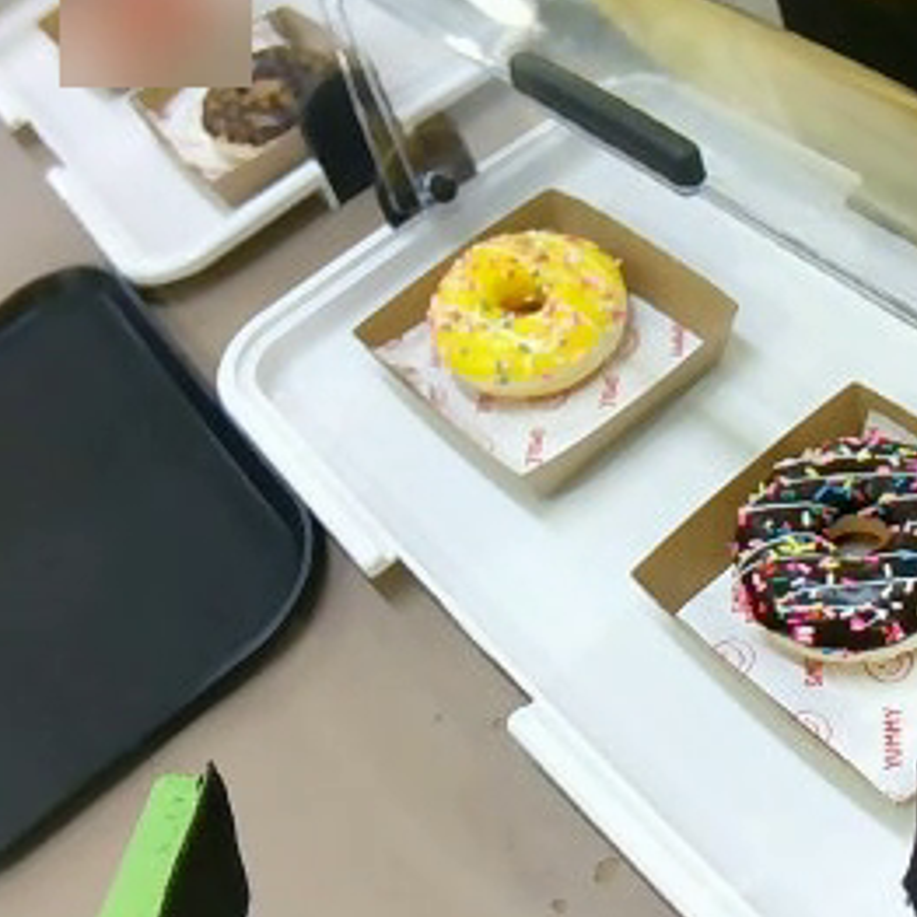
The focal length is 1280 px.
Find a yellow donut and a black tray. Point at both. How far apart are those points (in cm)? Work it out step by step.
Yellow donut: at (526, 316), depth ≈ 56.7 cm
Black tray: at (43, 551), depth ≈ 59.5 cm
Difference in the image plane ≈ 27.4 cm
Depth difference = 59.5 - 56.7 = 2.8 cm
Total distance = √(difference in the image plane² + depth difference²) = √(27.4² + 2.8²) = 27.5 cm
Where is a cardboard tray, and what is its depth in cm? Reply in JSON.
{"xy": [659, 278], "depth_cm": 59.6}
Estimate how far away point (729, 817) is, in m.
0.45
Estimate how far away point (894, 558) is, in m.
0.47
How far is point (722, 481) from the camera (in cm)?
54.5
